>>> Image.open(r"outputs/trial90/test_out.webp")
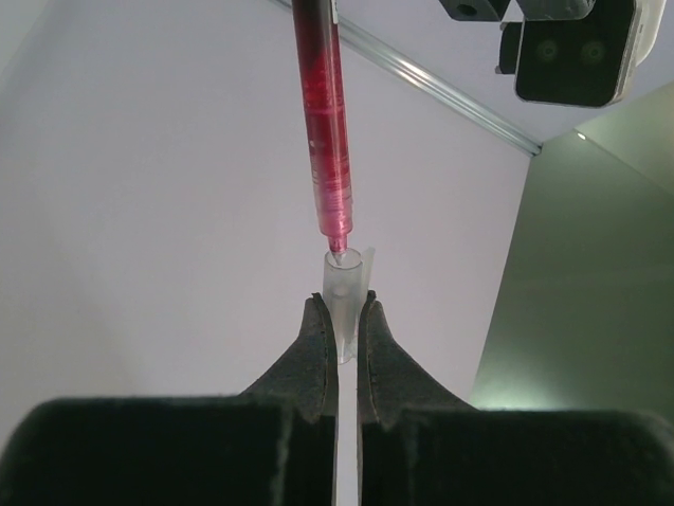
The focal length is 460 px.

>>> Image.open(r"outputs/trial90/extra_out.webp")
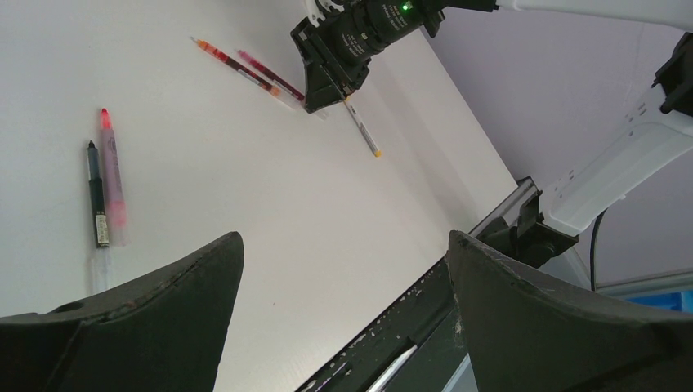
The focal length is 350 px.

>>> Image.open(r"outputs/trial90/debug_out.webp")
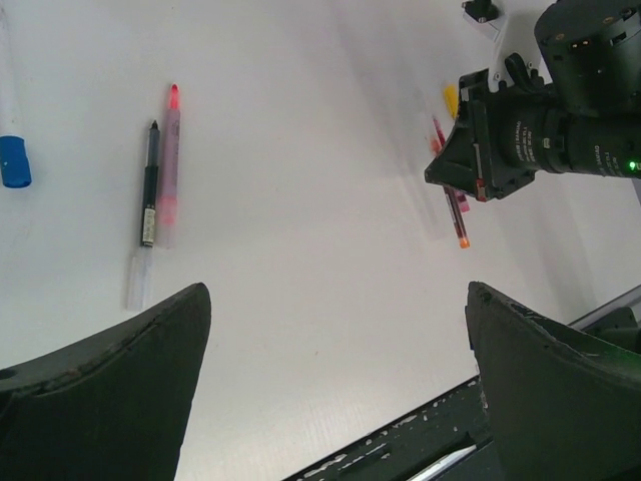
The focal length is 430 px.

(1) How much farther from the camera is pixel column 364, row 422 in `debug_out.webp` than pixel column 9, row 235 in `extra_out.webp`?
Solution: 10.5cm
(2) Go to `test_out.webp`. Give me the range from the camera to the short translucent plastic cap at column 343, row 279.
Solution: 13.4cm
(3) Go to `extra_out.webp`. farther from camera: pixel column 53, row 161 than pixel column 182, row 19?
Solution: No
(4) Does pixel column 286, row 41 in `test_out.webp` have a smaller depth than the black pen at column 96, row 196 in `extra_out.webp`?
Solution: No
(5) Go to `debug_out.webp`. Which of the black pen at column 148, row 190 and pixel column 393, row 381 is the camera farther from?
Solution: Pixel column 393, row 381
